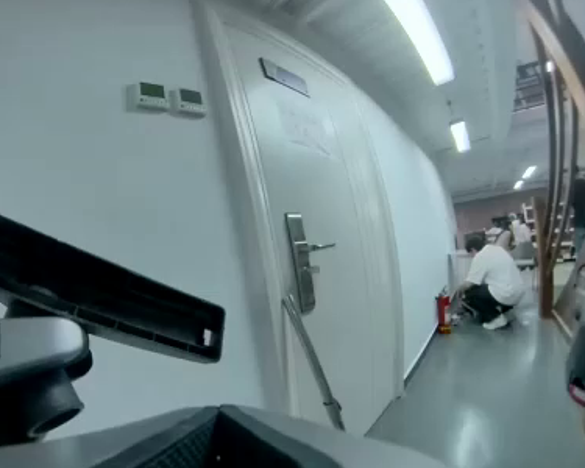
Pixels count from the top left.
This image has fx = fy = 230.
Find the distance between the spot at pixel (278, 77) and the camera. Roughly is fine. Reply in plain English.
Approximately 972 millimeters.
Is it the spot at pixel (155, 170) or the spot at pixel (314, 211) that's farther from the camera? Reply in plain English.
Probably the spot at pixel (314, 211).
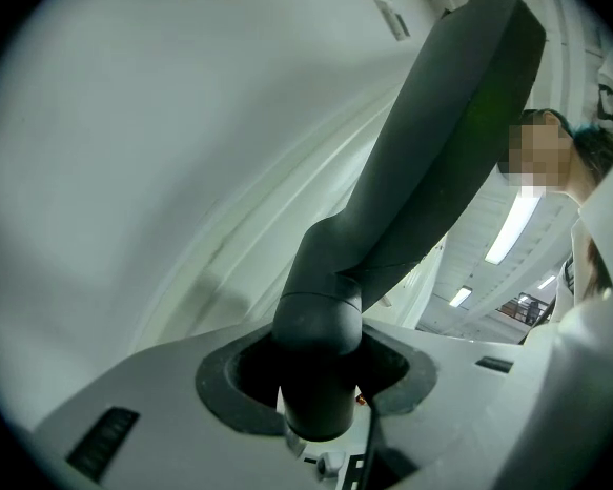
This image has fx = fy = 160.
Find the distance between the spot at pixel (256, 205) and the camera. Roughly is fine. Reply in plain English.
Approximately 113 millimeters.
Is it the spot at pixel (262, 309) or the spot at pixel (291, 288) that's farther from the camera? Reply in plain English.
Probably the spot at pixel (262, 309).
